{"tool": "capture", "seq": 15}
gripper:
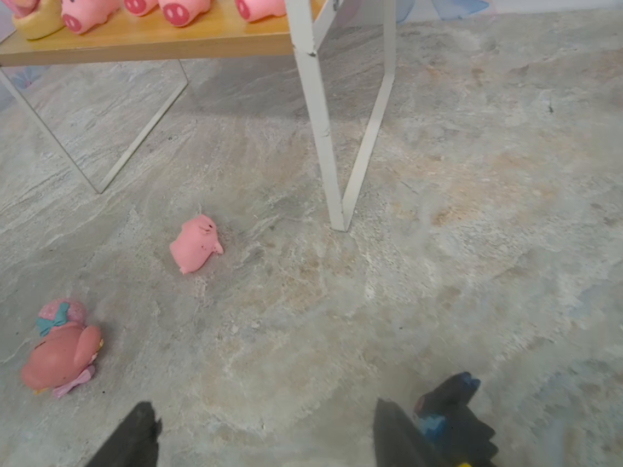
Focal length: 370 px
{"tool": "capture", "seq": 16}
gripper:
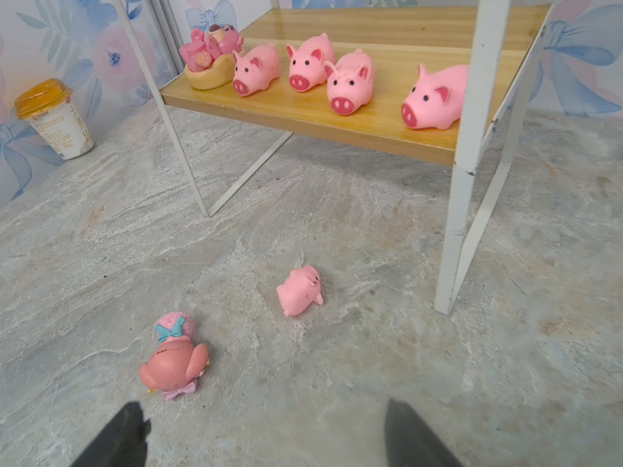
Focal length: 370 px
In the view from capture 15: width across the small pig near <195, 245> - 4.1cm
